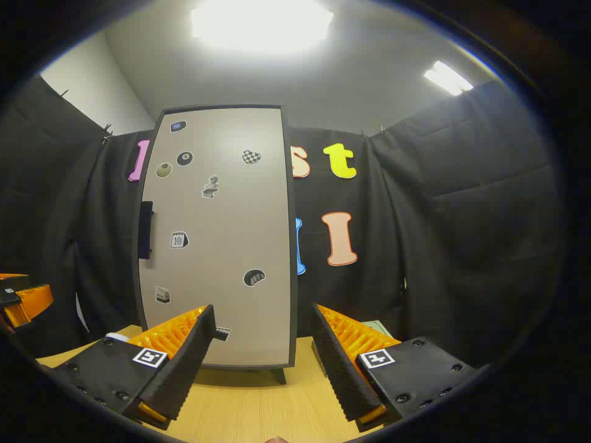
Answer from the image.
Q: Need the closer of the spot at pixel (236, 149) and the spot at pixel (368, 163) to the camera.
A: spot at pixel (236, 149)
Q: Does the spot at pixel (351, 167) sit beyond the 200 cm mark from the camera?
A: No
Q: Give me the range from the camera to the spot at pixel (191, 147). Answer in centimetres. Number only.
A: 42.3
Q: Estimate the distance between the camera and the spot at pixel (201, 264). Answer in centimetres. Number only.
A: 37.0
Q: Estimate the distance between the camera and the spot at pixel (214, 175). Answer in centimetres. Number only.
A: 42.2
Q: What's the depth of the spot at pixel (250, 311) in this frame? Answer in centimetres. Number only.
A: 36.5
